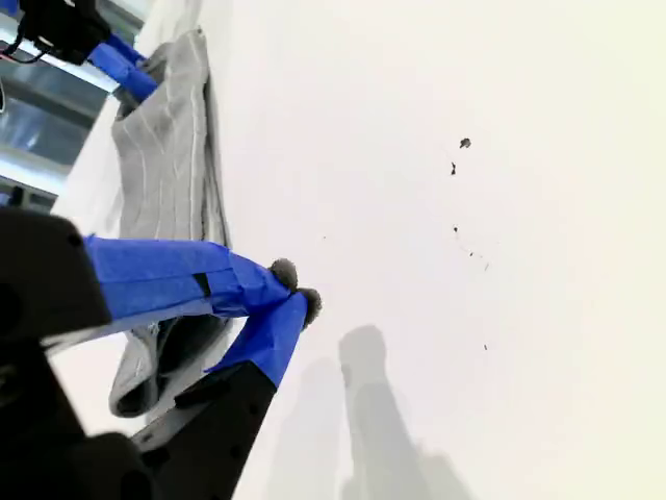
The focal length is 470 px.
What's the straight distance from the towel seen at x=171, y=156 over to the surface at x=83, y=209 (centimetres)? A rough figure will do. Leave out the unit.
Answer:
28
Roughly how much farther back than the surface at x=286, y=476 is the surface at x=313, y=99 (centimetres)? A rough figure will do. Leave out the unit.
Answer:
6
How far back from the lens is the towel seen at x=171, y=156 (centimetres)? A rough figure will do. Leave out the unit.
Answer:
35
I need to know: is the surface at x=516, y=298 over 6 cm from the camera?
Answer:
yes
Camera-to-surface at x=241, y=478 range (centimetres)? A rough figure will do. Leave out the unit.
Answer:
18
does the surface at x=433, y=24 sit further than 40 cm away from the lens
Answer:
no
